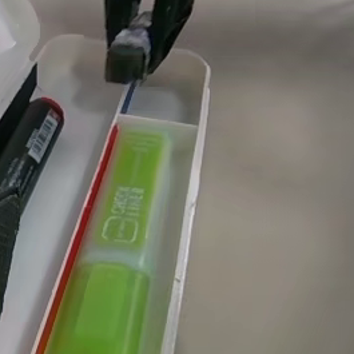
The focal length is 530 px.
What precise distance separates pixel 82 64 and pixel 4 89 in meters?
0.050

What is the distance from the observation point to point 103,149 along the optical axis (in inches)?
8.41

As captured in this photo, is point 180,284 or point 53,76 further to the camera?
point 53,76

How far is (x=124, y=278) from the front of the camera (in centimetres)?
16.9

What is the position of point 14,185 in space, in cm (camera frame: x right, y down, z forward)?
(-6.0, 0.3, 19.4)

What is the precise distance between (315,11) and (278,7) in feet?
0.082

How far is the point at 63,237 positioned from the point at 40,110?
5.9cm

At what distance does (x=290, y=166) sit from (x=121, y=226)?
0.092 meters

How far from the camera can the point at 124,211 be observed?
0.622ft

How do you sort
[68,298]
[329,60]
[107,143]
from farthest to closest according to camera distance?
[329,60]
[107,143]
[68,298]

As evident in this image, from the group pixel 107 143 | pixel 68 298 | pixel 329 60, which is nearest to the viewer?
pixel 68 298

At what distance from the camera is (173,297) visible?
0.560 feet

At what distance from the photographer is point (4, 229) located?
93 mm

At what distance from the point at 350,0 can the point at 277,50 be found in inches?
3.82

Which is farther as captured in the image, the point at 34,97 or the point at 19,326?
the point at 34,97

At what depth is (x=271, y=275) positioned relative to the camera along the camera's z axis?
195mm

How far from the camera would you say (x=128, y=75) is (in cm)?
22.3

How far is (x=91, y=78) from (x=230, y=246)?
0.120m

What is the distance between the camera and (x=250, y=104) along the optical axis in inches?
10.61

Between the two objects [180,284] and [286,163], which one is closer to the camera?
[180,284]

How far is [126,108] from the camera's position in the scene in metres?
0.250

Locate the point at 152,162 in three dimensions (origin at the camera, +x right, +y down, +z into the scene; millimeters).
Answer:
(-10, -6, 211)

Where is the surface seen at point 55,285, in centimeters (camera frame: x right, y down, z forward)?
(-3.9, 3.4, 16.7)
